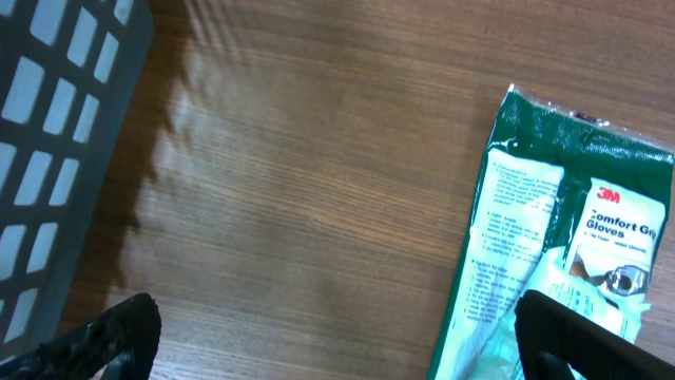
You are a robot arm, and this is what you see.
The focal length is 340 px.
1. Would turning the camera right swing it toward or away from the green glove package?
Toward.
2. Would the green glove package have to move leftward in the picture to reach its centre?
Yes.
